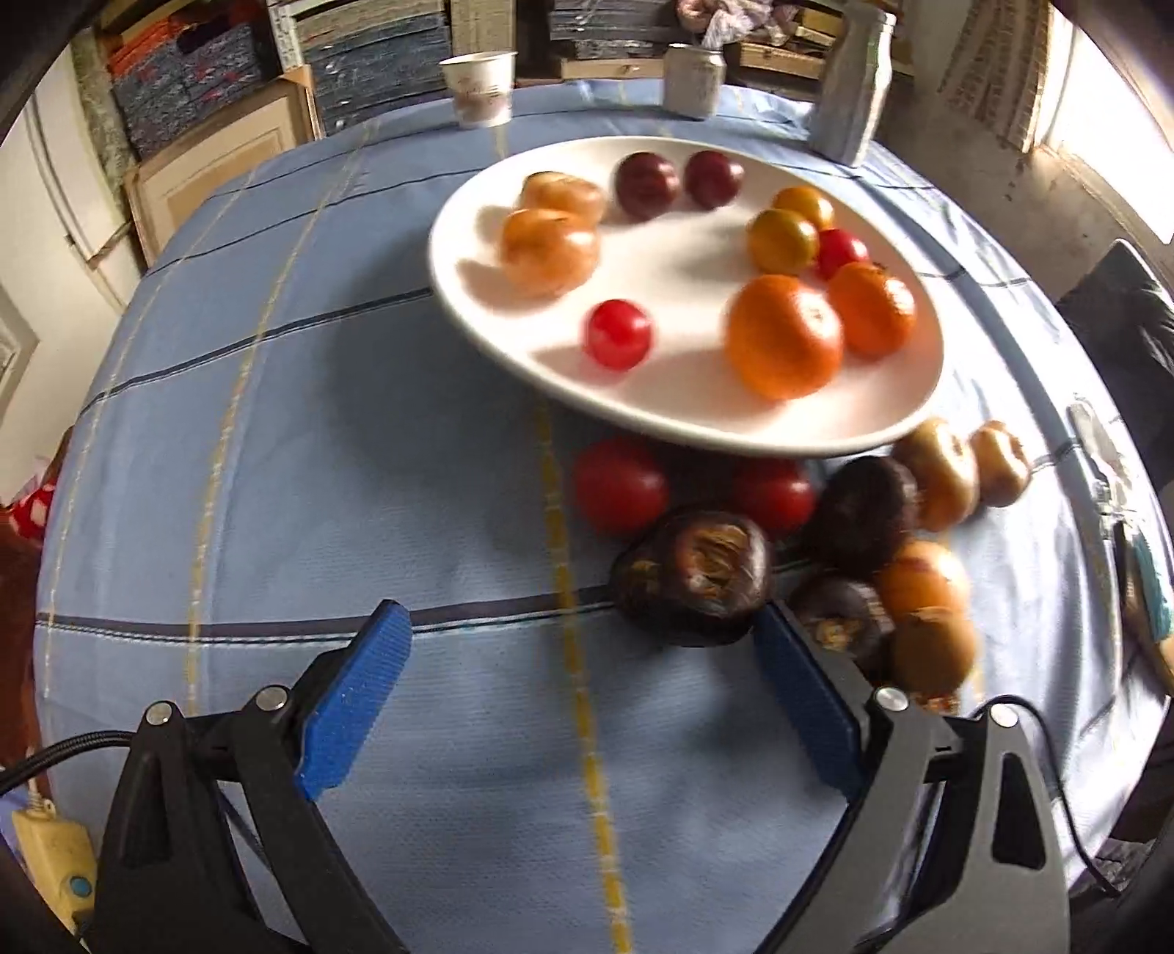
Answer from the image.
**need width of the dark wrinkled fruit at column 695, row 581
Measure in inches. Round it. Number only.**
2

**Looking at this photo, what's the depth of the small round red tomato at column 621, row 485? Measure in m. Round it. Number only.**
0.13

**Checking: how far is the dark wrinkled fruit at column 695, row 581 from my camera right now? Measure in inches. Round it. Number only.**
4

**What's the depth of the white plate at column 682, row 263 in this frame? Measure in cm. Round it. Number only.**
21

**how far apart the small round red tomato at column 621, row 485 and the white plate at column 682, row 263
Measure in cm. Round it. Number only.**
14

